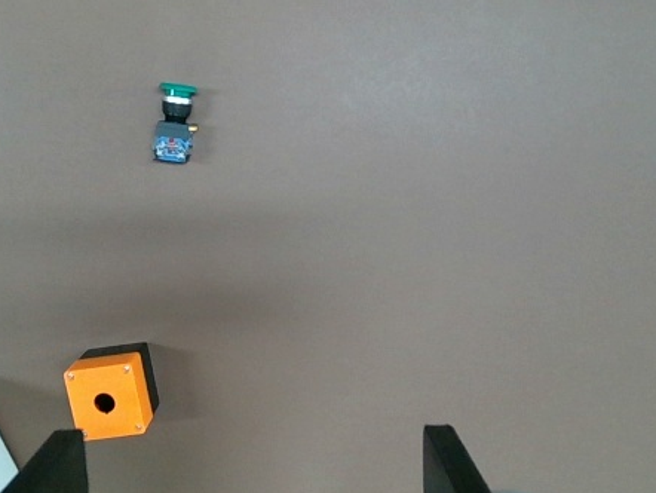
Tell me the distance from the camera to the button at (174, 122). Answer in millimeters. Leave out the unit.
576
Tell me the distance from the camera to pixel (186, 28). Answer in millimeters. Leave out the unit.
569
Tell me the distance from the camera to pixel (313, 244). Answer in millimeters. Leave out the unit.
619
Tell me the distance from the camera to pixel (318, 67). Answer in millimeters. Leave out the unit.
582
